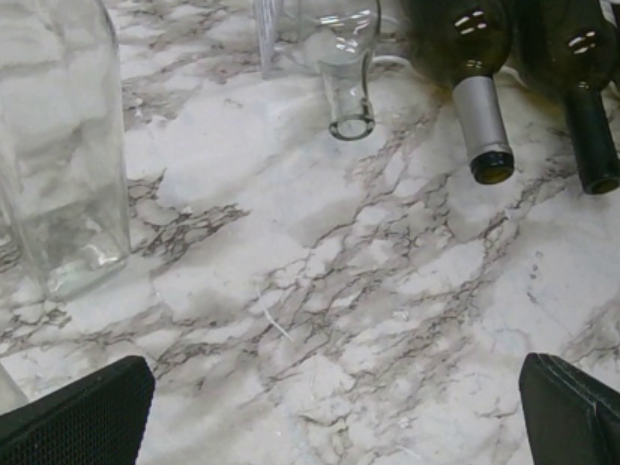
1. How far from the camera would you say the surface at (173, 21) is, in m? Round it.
0.47 meters
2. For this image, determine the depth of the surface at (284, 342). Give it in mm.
384 millimeters
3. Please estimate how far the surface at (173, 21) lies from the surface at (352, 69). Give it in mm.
136 millimeters
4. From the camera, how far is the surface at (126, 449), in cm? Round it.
13 centimeters
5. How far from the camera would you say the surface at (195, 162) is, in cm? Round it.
43 centimeters
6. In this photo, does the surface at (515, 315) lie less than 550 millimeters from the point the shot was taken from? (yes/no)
yes
